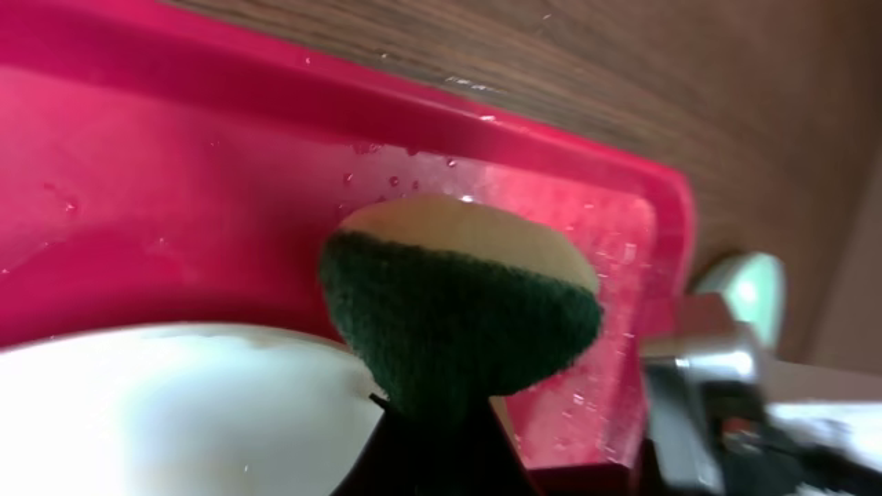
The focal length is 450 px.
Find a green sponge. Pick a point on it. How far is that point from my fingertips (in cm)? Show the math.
Where the fingertips would meet: pixel (437, 407), depth ~ 9.5 cm
Green sponge: pixel (463, 324), depth ~ 7.4 cm
Forward = object depth - fingertip depth = 7.4 - 9.5 = -2.1 cm
Right of the fingertips ~ 0.5 cm
Down from the fingertips ~ -2.1 cm
Straight-line distance = sqrt(forward**2 + right**2 + down**2) = sqrt((-2.1)**2 + 0.5**2 + (-2.1)**2) = 3.0 cm
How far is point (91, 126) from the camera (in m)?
0.086
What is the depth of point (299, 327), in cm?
12.5
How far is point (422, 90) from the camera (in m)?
0.126
